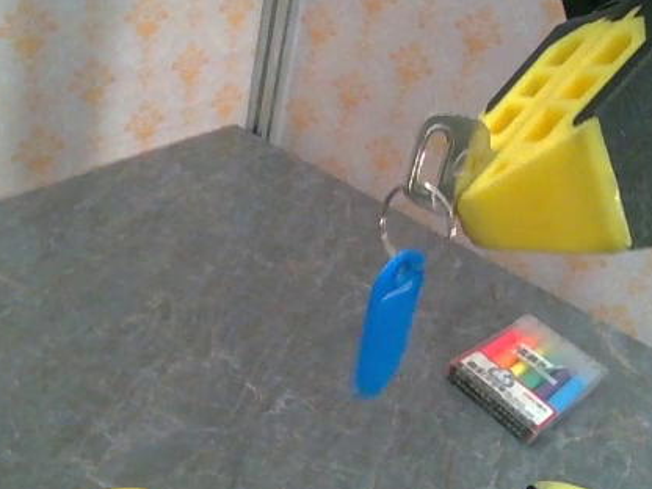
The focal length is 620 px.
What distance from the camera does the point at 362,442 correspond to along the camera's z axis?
0.470m

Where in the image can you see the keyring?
(400, 217)

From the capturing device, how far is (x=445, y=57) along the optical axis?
74.9cm

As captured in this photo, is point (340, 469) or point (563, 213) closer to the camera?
point (563, 213)

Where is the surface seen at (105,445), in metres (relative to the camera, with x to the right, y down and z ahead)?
(-0.154, 0.140, 0.420)

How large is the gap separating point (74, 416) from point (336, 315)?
0.253m

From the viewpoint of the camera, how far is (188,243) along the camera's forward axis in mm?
637

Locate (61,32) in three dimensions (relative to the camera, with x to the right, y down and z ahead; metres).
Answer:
(-0.259, -0.208, 0.619)

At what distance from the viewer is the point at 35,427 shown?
16.56 inches

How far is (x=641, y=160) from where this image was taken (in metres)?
0.144

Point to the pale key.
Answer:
(438, 162)

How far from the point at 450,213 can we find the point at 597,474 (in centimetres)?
43.5

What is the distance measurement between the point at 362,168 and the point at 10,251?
47.1cm

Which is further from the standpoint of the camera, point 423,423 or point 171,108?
point 171,108

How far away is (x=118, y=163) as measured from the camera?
2.428ft

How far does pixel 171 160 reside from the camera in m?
0.771

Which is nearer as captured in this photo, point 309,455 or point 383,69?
point 309,455

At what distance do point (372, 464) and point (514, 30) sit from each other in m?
0.498

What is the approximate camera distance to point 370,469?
0.452 m
